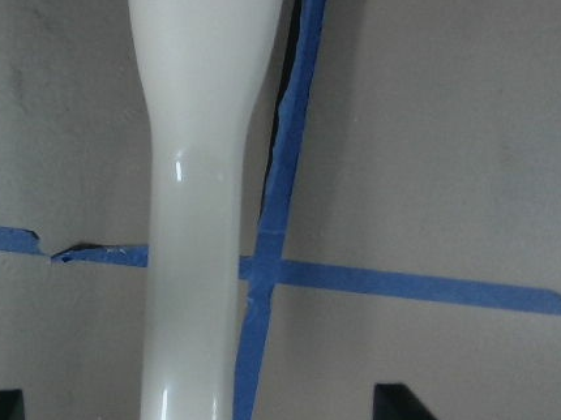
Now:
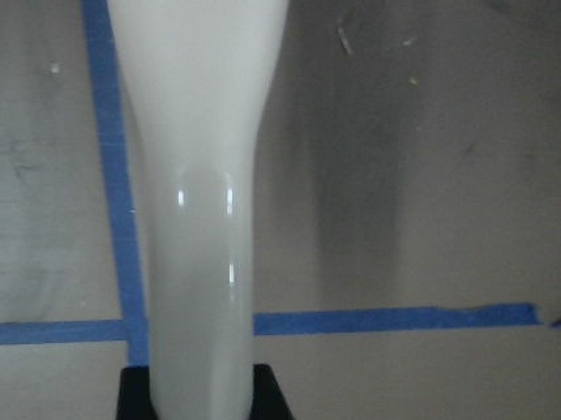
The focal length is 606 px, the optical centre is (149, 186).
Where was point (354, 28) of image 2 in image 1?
out of view
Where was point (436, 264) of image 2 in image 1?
out of view
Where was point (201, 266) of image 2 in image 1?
out of view
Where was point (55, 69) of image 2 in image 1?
out of view
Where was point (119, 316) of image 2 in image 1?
out of view
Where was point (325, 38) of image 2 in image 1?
out of view
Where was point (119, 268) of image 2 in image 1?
out of view
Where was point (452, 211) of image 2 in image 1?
out of view
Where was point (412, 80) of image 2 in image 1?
out of view
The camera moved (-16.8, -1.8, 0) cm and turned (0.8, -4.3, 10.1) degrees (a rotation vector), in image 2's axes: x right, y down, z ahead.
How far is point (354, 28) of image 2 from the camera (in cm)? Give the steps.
In image 1: out of view, so can't triangulate
Depth ≈ 20.0 cm
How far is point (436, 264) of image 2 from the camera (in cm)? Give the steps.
In image 1: out of view, so can't triangulate
Depth ≈ 22.5 cm
